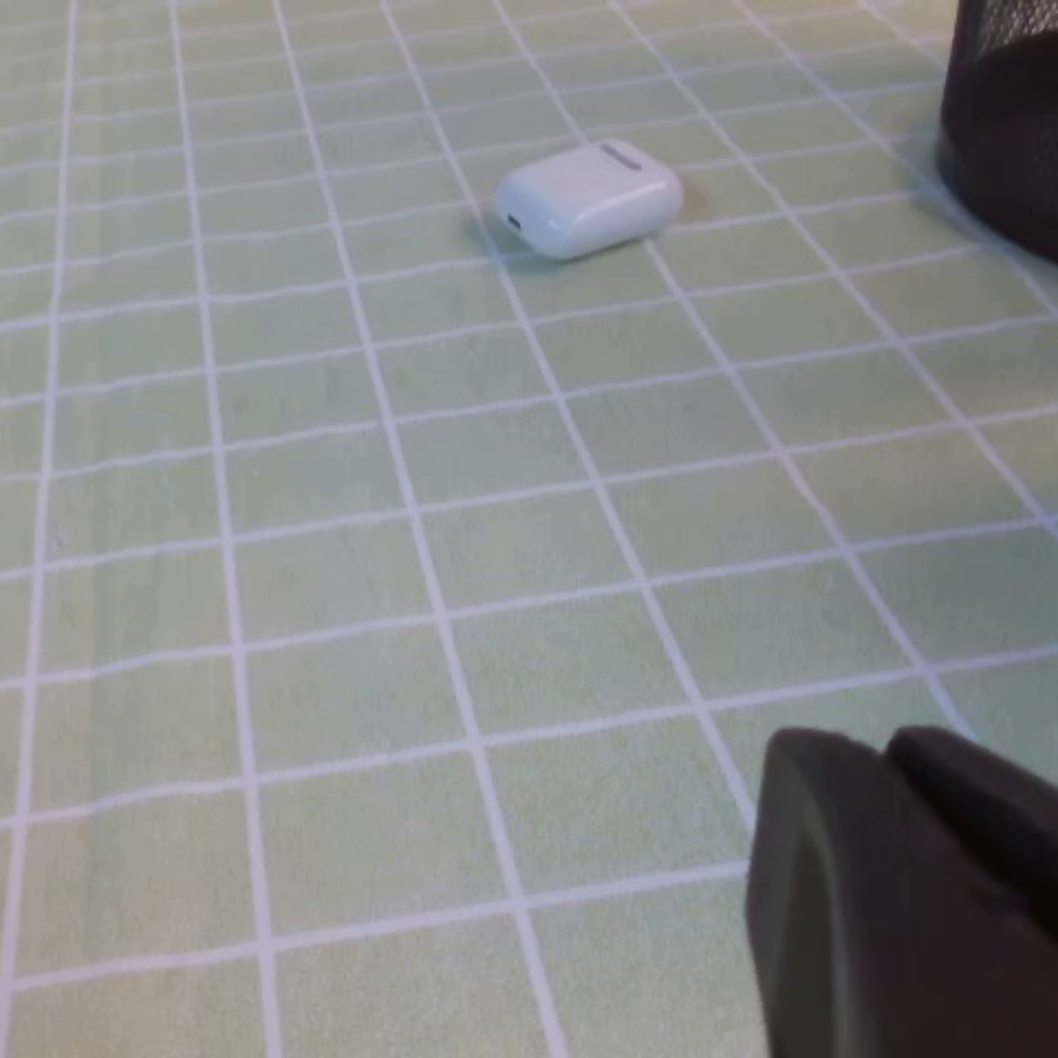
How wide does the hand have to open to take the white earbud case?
5.5 cm
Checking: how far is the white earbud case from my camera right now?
42.0 cm
